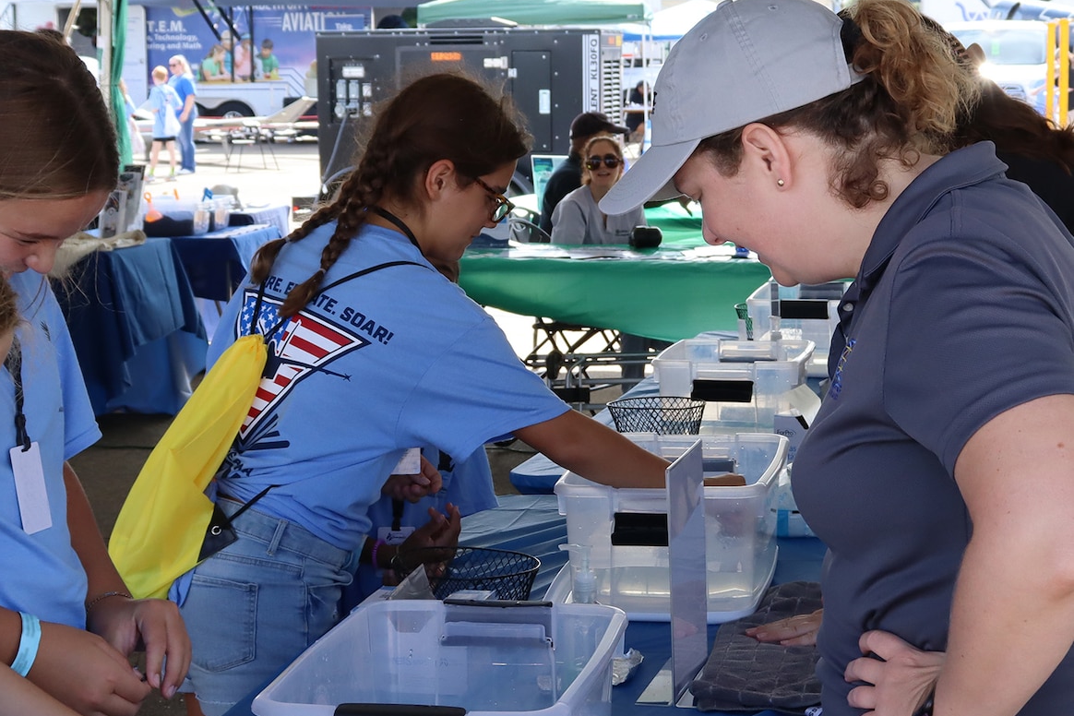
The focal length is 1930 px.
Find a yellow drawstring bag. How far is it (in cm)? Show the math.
Pixel: (190, 467)
Endpoints: (128, 588), (376, 264)
Size in pixels = √((376 − 128)² + (588 − 264)²) = 408 px
Actual size ≈ 51.3 cm
Distance from the camera = focal length × actual size ÷ size in pixels = 1930 × 51.3 ÷ 408 = 242.7 cm
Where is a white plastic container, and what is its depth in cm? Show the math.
Pixel: (649, 562)
Endpoints: (552, 584), (772, 497)
Size in pixels = √((772 − 552)² + (584 − 497)²) = 237 px
Actual size ≈ 30.3 cm
Distance from the camera = focal length × actual size ÷ size in pixels = 1930 × 30.3 ÷ 237 = 246.7 cm
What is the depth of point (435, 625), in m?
2.05
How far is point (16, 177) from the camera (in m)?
1.97
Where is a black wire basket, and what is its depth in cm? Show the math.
Pixel: (475, 570)
Endpoints: (398, 562), (535, 577)
Size in pixels = √((535 − 398)² + (577 − 562)²) = 138 px
Actual size ≈ 17.5 cm
Distance from the camera = focal length × actual size ÷ size in pixels = 1930 × 17.5 ÷ 138 = 244.7 cm
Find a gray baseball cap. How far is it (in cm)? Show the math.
Pixel: (734, 82)
Endpoints: (600, 204), (829, 9)
Size in pixels = √((829 − 600)² + (204 − 9)²) = 301 px
Actual size ≈ 28.2 cm
Distance from the camera = focal length × actual size ÷ size in pixels = 1930 × 28.2 ÷ 301 = 180.8 cm
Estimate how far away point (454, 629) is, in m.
2.04
